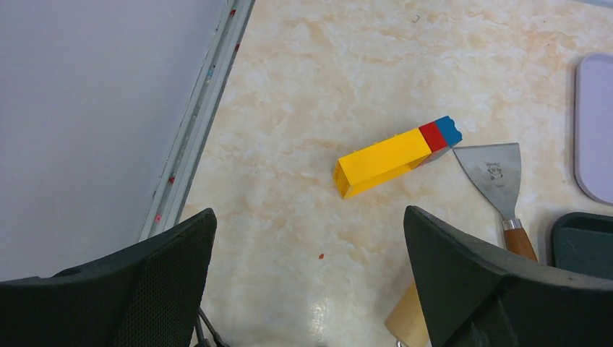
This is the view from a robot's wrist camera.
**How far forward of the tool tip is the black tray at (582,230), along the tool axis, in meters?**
Close to 0.109 meters.

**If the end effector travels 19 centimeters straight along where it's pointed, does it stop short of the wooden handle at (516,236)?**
No.

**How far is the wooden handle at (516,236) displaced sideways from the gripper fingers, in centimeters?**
Probably 23.3 centimeters to the right.

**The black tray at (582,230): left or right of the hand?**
That's right.

